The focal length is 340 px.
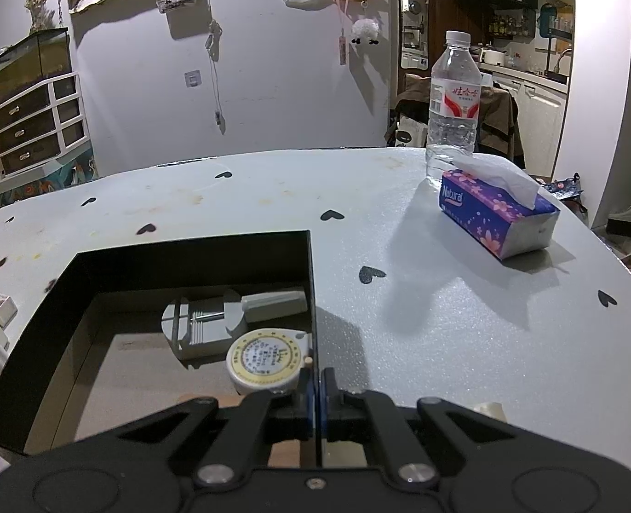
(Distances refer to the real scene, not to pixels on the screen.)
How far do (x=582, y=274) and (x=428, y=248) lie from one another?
0.182m

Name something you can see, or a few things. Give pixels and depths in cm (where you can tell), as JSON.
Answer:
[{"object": "purple floral tissue box", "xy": [496, 217], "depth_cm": 29.9}, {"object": "bench", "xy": [472, 320], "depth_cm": 24.8}, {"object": "black box", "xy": [202, 252], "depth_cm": 24.2}, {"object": "clear plastic water bottle", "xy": [453, 105]}, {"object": "round tape measure", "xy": [263, 360], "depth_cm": 20.4}]

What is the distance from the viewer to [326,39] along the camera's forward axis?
3.103 feet

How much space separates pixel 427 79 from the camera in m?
0.952

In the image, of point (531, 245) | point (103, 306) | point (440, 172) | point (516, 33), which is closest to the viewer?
point (103, 306)

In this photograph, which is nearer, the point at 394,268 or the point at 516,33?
the point at 394,268

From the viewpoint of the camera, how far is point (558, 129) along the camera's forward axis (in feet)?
4.621

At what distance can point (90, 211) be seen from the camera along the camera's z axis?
468mm

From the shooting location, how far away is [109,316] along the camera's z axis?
0.263 meters

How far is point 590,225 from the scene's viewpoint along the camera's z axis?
124.8cm

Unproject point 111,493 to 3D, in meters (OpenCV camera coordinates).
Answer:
(-0.035, 0.039, 0.040)

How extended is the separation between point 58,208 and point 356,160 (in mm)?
552

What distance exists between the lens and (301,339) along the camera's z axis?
8.68 inches

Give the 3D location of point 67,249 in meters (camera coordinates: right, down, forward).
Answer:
(-0.336, -0.019, 0.377)

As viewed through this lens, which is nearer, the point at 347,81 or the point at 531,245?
the point at 531,245

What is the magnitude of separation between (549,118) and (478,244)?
1777mm

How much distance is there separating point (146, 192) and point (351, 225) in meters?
0.342

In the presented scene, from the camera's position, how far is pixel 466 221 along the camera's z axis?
0.347 m
